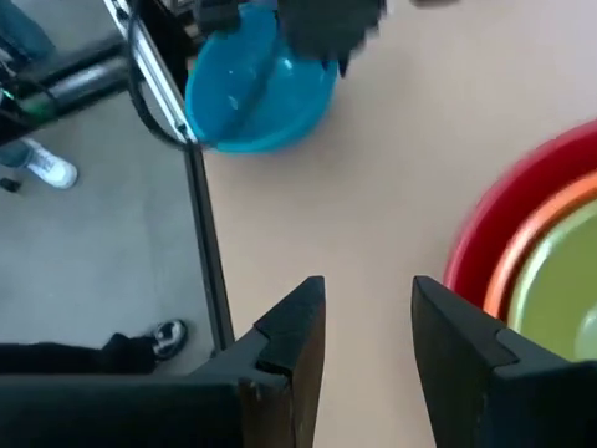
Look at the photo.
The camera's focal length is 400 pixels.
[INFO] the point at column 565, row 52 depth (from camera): 353 mm
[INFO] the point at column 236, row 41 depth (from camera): 407 mm
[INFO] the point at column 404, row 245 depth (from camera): 347 mm
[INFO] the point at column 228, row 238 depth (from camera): 401 mm
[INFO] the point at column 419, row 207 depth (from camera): 353 mm
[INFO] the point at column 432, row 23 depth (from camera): 411 mm
